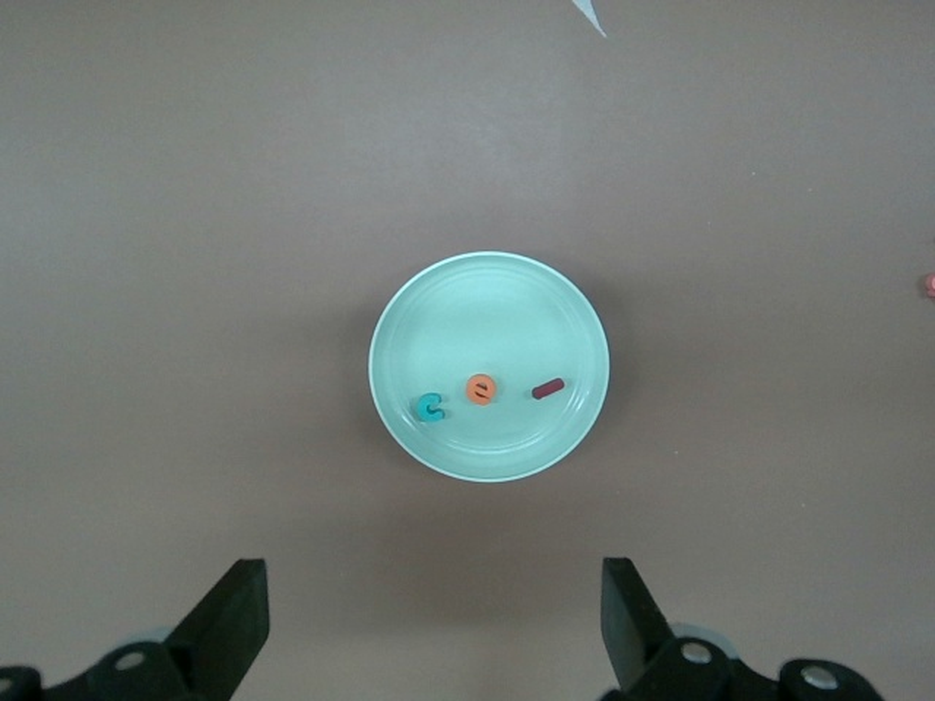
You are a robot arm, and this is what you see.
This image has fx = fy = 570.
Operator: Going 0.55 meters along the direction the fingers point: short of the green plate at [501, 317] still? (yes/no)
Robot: no
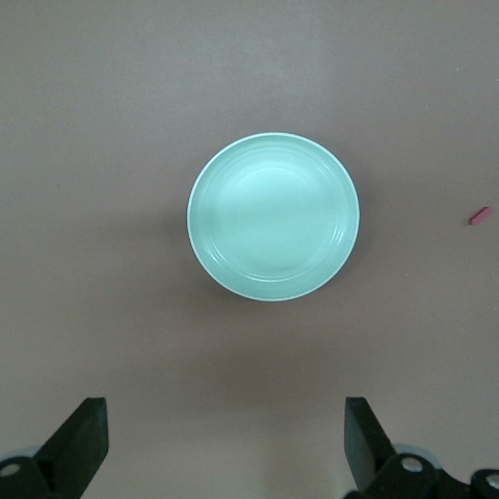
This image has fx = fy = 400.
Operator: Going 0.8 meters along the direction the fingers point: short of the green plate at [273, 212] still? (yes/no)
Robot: no
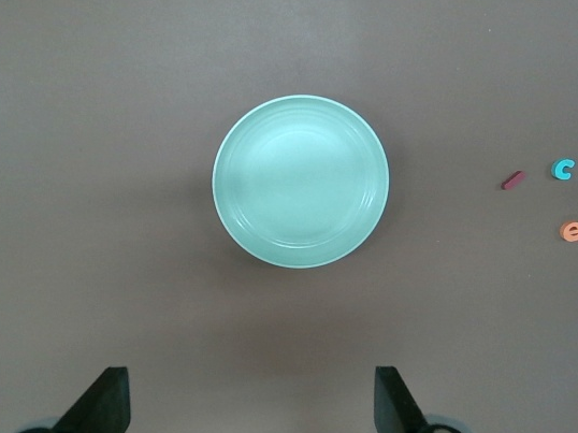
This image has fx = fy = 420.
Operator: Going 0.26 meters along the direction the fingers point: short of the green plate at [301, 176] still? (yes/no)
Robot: yes
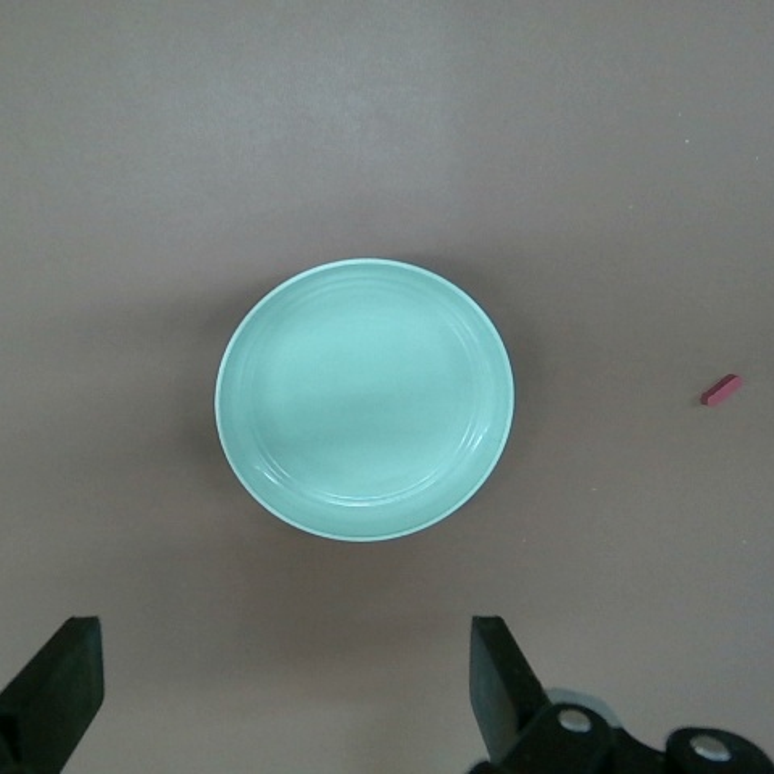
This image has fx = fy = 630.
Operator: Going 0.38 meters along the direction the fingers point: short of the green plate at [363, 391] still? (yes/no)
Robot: no
